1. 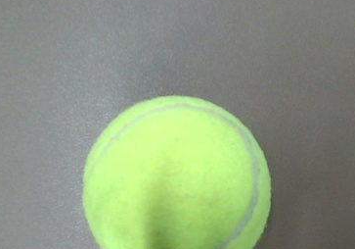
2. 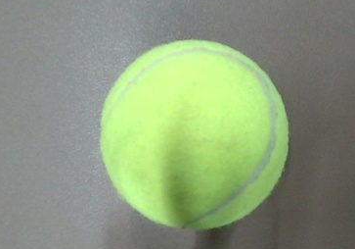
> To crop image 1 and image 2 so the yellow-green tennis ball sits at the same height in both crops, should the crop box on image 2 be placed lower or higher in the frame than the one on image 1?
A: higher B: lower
A
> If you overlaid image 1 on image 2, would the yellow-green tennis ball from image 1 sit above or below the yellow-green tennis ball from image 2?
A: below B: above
A
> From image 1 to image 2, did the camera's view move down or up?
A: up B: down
B
